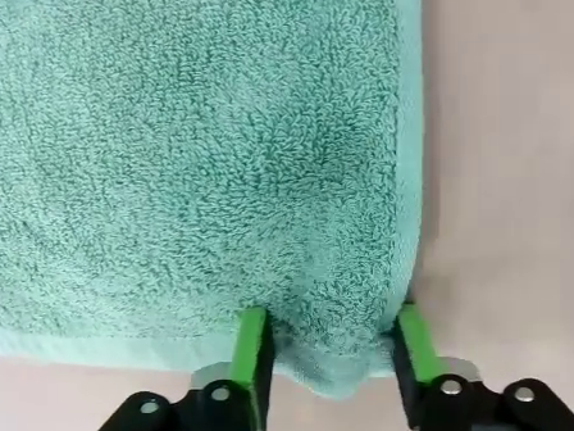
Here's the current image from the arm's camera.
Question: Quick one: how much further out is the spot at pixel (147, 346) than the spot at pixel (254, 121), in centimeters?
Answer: 4.0

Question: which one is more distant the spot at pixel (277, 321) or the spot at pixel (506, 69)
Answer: spot at pixel (277, 321)

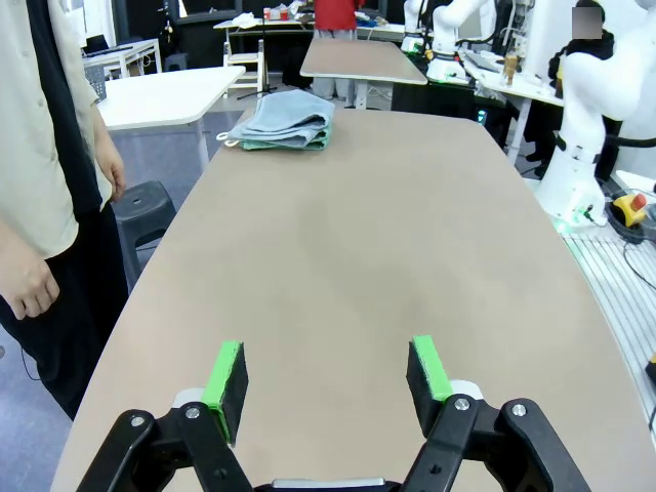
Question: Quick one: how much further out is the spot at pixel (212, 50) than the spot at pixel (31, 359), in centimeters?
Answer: 245.4

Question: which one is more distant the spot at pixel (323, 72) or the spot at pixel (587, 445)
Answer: spot at pixel (323, 72)

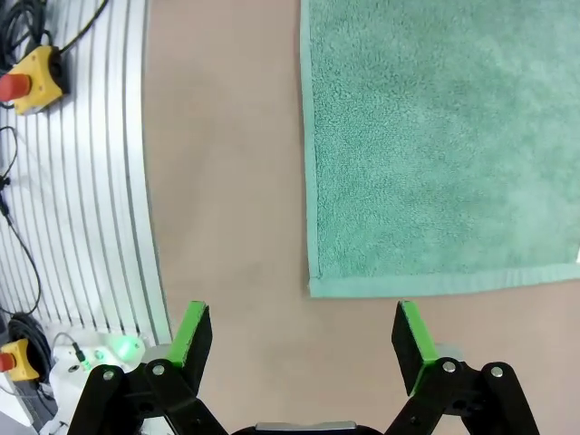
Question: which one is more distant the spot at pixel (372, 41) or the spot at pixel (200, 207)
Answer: spot at pixel (200, 207)

